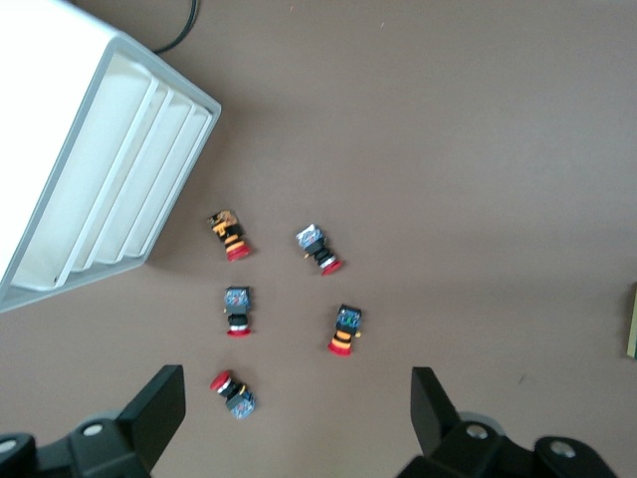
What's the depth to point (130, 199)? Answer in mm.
Its depth is about 502 millimeters.
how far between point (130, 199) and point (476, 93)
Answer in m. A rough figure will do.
Looks like 0.52 meters.
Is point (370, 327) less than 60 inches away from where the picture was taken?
Yes
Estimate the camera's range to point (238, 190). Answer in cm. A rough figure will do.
I'd say 61 centimeters.
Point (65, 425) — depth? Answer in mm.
Close to 673 millimeters.
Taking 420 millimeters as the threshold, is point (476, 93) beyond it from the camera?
Yes
